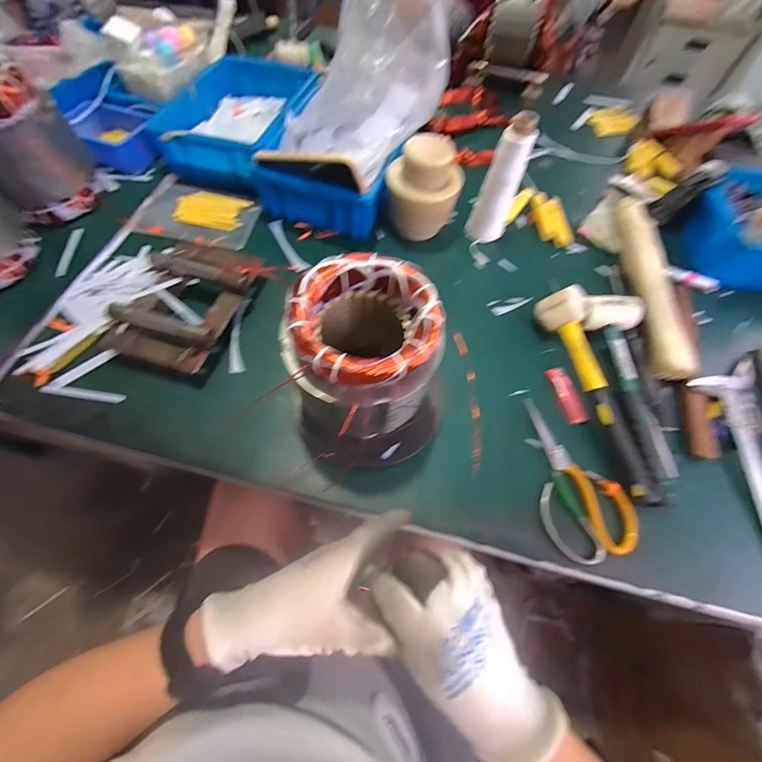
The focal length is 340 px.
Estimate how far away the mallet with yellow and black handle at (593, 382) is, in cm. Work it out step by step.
Edge pixels: (558, 290), (638, 502)
Physical span: about 28.5 cm
Span in the image = sqrt((638 - 558)^2 + (502 - 290)^2) = 227 px
Distance from the camera = focal length * physical span / span in the image = 340 * 28.5 / 227 = 42.7 cm
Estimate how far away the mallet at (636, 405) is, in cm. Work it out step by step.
Edge pixels: (621, 294), (665, 495)
Physical span: about 26.2 cm
Span in the image = sqrt((665 - 621)^2 + (495 - 294)^2) = 206 px
Distance from the camera = focal length * physical span / span in the image = 340 * 26.2 / 206 = 43.2 cm
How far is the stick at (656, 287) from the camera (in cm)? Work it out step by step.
Edge pixels: (626, 196), (680, 380)
Physical span: about 30.2 cm
Span in the image = sqrt((680 - 626)^2 + (380 - 196)^2) = 192 px
Distance from the camera = focal length * physical span / span in the image = 340 * 30.2 / 192 = 53.5 cm
